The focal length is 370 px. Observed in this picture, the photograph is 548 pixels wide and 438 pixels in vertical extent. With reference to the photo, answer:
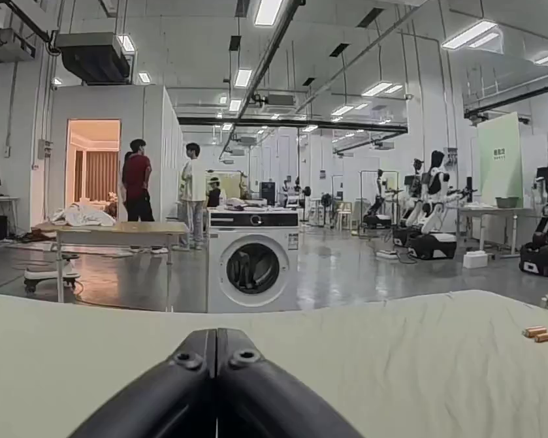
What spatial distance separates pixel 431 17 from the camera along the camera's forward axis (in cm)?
722.7

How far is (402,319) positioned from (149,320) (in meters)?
0.81

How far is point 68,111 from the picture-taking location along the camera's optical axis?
649.0 centimetres

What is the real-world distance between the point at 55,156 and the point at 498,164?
8.11 m

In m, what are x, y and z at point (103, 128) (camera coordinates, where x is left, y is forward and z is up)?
(3.505, 6.915, 1.846)

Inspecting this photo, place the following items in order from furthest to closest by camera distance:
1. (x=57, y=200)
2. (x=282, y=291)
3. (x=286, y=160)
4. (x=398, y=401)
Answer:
(x=286, y=160)
(x=57, y=200)
(x=282, y=291)
(x=398, y=401)

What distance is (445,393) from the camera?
0.69 meters

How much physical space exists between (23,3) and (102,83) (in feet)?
10.12

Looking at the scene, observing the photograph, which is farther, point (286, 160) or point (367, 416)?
point (286, 160)

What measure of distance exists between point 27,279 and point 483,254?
206.01 inches

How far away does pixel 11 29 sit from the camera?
4526 millimetres

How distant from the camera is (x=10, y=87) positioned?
5508 millimetres

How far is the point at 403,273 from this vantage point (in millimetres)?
4468

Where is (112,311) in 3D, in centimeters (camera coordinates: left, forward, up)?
(52.6, 113.9, -32.1)

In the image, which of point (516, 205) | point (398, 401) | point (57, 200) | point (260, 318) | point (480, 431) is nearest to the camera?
point (480, 431)

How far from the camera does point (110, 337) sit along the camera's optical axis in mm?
922

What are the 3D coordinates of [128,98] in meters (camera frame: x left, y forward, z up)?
(2.912, 6.774, 2.410)

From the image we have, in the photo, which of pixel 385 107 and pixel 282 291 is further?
pixel 385 107

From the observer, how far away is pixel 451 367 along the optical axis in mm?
803

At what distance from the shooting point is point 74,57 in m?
5.33

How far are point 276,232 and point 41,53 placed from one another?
6.39 meters

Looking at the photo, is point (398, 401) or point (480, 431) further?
point (398, 401)

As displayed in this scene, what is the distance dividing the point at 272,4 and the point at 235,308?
12.877ft
